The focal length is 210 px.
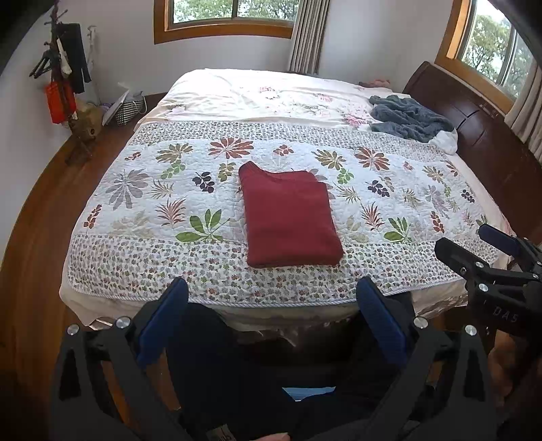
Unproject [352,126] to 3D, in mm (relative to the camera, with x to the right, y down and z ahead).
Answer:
(424, -519, 961)

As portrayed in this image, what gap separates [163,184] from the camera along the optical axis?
0.569 metres

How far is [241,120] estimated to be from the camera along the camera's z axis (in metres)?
0.865

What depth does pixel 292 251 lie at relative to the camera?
0.471 metres

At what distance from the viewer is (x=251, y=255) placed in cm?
45.9

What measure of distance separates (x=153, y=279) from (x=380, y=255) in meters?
0.574

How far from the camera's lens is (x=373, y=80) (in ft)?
5.712

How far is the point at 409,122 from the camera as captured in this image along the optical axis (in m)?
1.008

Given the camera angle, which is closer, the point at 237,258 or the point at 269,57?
the point at 237,258

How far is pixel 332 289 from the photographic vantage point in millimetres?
463

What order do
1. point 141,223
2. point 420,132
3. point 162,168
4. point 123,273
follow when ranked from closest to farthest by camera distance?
point 123,273 < point 141,223 < point 162,168 < point 420,132

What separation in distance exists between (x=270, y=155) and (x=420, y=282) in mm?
649

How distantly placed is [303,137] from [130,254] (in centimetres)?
77.0

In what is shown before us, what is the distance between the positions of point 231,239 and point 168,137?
56.4 centimetres

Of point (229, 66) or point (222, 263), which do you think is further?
point (229, 66)

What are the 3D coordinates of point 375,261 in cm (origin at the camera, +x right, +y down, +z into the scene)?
(27.7, 10.0, 50.5)

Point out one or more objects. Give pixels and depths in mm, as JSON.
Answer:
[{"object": "crumpled grey-blue blanket", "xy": [408, 118], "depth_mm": 1010}, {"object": "floral quilt", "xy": [142, 203], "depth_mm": 513}, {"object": "red garment", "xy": [290, 217], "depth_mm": 509}]

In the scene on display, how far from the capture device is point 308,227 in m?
0.503
